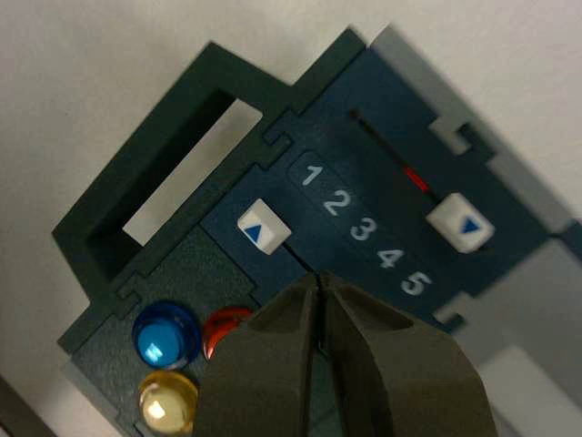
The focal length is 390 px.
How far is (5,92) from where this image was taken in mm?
271

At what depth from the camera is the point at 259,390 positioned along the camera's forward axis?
0.230 ft

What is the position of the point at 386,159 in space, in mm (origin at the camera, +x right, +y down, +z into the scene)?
(36, -22, 147)

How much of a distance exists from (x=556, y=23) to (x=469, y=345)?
0.581 ft

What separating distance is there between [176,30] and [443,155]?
0.186m

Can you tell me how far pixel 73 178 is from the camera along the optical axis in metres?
0.271

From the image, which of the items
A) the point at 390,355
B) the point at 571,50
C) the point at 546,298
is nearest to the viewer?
the point at 390,355

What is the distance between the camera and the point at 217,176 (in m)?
0.161

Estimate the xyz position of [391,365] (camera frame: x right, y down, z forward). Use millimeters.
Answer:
(19, 28, 73)

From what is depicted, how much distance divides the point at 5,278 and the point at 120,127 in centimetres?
15.4

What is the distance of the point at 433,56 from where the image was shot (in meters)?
0.216

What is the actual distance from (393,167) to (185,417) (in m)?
0.143

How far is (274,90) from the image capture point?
0.494 ft

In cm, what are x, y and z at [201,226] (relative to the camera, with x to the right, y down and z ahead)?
(-3.8, 0.3, 16.6)

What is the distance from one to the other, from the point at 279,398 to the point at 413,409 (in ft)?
0.079

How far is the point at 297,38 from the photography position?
227 millimetres

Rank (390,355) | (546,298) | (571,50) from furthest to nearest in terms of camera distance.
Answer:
1. (571,50)
2. (546,298)
3. (390,355)

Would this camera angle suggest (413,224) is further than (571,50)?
No

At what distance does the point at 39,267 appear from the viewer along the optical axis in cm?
28.9

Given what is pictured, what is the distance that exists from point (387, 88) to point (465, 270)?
0.248ft

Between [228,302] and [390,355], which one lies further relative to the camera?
[228,302]

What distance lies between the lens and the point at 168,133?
0.161 metres

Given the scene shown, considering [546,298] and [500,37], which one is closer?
[546,298]
